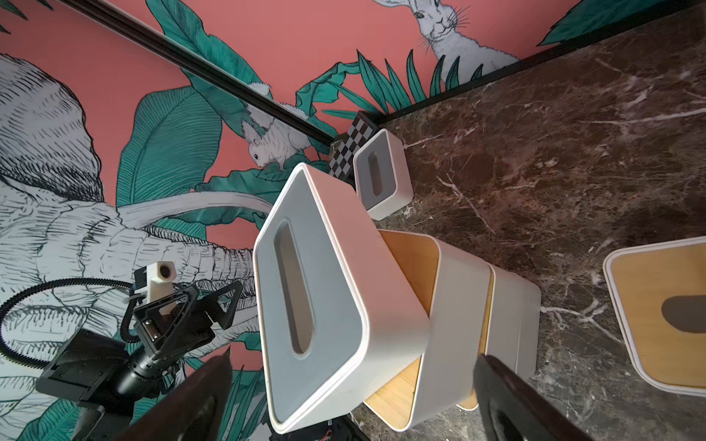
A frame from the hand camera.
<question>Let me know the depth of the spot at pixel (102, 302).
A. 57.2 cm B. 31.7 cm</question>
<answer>A</answer>
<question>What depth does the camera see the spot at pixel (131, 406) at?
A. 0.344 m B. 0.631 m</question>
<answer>A</answer>
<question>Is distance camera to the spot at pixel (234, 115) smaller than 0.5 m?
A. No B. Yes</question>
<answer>A</answer>
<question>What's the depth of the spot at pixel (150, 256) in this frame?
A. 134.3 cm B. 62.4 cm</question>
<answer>B</answer>
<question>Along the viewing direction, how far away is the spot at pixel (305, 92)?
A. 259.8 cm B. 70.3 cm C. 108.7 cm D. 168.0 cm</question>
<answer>B</answer>
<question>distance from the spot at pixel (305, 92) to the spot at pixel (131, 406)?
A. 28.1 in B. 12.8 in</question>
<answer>A</answer>
